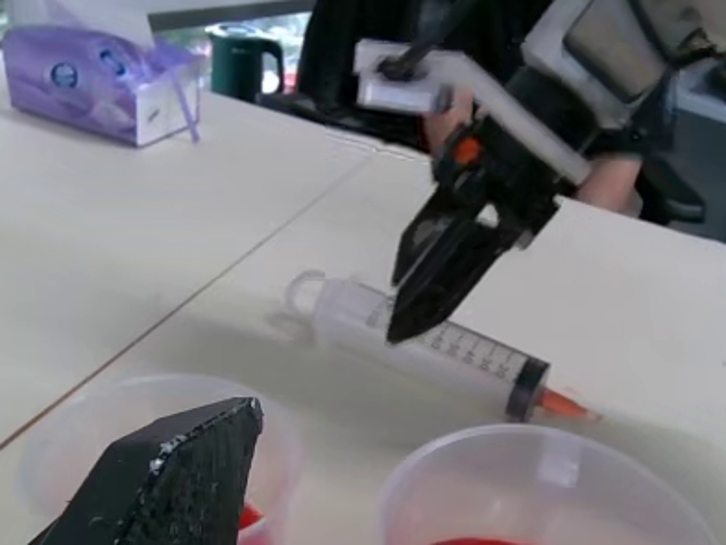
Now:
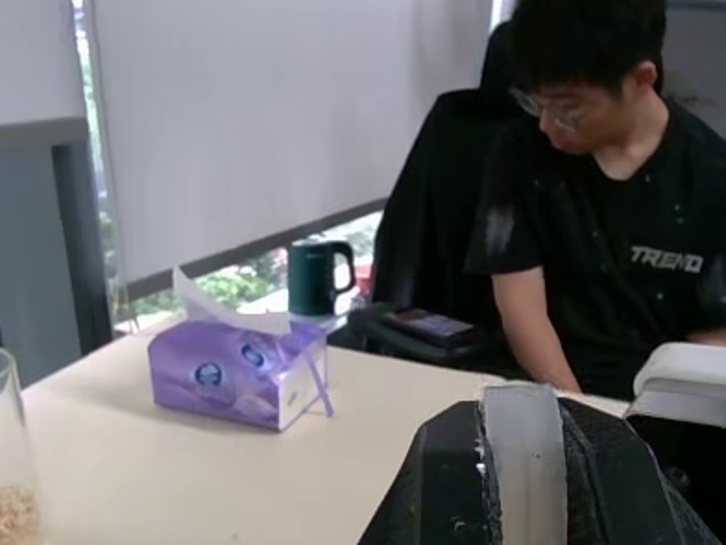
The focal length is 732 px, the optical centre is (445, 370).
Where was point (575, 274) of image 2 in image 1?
hidden
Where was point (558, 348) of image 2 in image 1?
hidden
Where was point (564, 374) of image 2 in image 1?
hidden
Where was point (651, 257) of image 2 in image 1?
hidden
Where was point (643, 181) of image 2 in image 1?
out of view
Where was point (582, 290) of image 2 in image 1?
hidden
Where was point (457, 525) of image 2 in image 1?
on the gripper
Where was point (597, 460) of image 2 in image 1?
on the gripper
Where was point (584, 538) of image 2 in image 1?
on the gripper
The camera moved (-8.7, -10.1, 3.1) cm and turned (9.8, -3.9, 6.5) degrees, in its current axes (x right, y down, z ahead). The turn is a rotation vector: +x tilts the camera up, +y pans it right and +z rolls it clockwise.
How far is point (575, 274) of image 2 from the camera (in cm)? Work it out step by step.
Same point in image 1: hidden, so can't triangulate
Depth ≈ 110.5 cm
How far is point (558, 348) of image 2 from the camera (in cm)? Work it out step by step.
Same point in image 1: hidden, so can't triangulate
Depth ≈ 110.6 cm
